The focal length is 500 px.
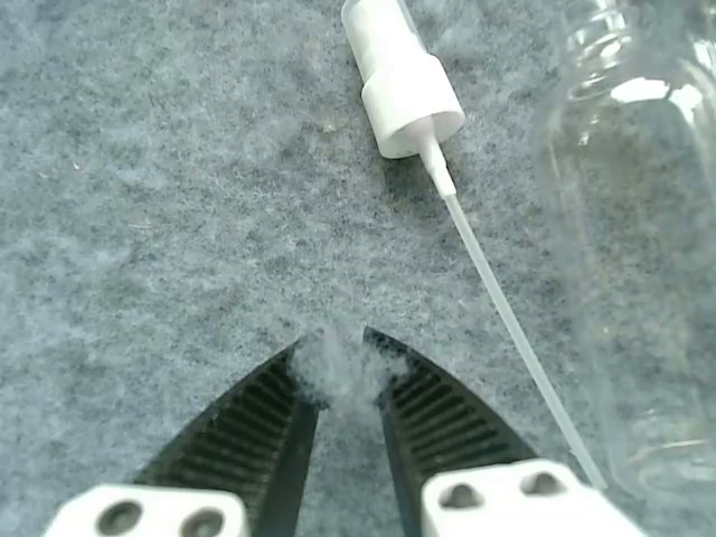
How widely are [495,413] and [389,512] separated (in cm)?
5.4

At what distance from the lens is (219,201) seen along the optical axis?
143 mm

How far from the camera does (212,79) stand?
0.480ft

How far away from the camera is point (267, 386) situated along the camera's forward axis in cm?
11.3

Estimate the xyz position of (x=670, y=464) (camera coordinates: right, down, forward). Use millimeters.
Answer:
(81, 51, 131)

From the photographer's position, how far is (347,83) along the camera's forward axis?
0.144m

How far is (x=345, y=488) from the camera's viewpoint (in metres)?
0.136

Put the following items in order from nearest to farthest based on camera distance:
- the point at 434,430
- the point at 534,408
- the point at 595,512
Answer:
the point at 595,512 → the point at 434,430 → the point at 534,408

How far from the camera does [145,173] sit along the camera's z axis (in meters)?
0.145

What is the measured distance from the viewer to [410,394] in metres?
0.110

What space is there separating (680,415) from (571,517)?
8.3 centimetres

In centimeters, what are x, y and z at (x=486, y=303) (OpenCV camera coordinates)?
(3.5, 1.0, 13.7)

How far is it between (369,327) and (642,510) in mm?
85

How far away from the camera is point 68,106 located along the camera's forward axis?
147 millimetres

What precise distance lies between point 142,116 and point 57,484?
0.345 ft

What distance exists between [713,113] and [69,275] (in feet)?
0.607

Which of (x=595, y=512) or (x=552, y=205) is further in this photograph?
(x=552, y=205)

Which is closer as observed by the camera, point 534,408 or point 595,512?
point 595,512

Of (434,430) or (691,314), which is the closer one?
(434,430)

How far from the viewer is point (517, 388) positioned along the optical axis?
0.135 meters

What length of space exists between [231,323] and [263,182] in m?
0.041

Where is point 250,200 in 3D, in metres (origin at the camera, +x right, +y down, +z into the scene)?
(-0.030, -0.019, 0.143)

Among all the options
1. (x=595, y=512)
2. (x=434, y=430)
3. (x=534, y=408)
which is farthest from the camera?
(x=534, y=408)
